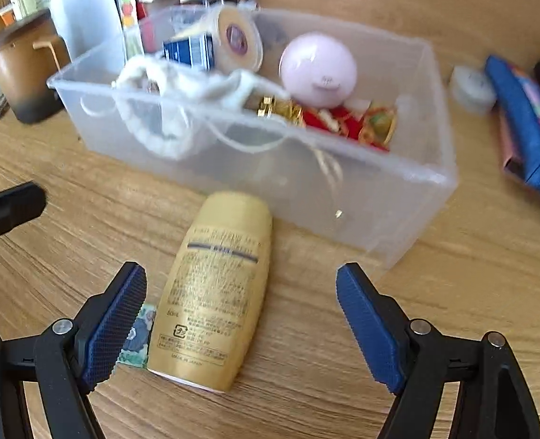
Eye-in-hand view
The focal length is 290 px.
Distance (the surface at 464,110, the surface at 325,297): 27.1 cm.
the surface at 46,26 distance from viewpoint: 17.8 cm.
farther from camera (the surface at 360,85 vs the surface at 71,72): The surface at 360,85.
